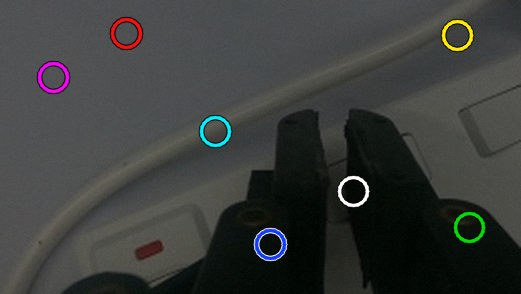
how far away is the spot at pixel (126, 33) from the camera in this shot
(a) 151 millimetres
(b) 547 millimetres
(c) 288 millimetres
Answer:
a
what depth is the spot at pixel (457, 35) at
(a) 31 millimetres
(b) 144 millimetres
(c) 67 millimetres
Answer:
b
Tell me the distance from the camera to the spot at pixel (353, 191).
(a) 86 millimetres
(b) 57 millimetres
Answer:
a
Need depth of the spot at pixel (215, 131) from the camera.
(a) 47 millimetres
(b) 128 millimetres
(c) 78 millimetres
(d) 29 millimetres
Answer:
b
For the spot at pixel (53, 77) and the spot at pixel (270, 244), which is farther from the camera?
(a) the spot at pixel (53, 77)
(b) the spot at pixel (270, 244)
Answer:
a
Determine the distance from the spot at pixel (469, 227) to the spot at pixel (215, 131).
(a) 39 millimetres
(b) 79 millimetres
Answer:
b
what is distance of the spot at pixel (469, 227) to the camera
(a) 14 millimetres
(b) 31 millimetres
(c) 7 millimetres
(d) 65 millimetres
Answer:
d
